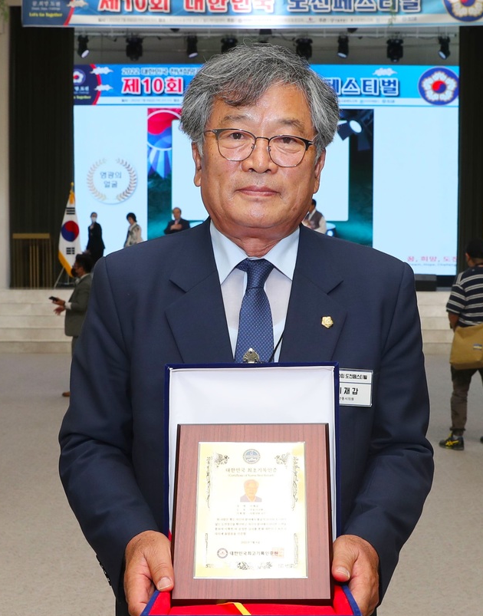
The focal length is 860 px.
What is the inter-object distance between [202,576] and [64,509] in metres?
3.88

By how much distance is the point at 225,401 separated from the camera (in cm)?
121

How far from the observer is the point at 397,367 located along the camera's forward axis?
4.71 feet

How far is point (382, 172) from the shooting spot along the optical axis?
16017 mm

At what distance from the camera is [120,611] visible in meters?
1.41

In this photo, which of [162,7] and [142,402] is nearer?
[142,402]

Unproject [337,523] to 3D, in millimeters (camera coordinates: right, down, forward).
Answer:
(135, 302, 1199)

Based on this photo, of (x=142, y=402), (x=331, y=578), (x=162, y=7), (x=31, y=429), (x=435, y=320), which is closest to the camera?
(x=331, y=578)

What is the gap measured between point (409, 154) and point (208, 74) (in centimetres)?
1513

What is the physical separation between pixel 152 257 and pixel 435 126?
1532 cm

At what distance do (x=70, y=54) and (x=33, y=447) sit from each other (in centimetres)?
1145

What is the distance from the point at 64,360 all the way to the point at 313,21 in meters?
5.89

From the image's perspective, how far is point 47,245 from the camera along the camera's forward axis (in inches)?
640

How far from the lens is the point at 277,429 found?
1.19 m

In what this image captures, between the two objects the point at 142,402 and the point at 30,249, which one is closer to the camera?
the point at 142,402

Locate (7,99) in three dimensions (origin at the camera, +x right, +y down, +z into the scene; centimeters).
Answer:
(-436, -388, 1593)

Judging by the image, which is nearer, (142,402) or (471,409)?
(142,402)

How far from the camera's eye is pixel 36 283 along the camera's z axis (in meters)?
16.0

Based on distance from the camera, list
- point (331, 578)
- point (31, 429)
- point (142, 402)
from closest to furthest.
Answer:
1. point (331, 578)
2. point (142, 402)
3. point (31, 429)

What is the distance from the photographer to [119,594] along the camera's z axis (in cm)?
134

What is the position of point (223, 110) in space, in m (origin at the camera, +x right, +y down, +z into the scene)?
(-0.03, -0.32, 1.40)

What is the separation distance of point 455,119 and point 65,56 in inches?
292

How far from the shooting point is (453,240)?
1607 cm
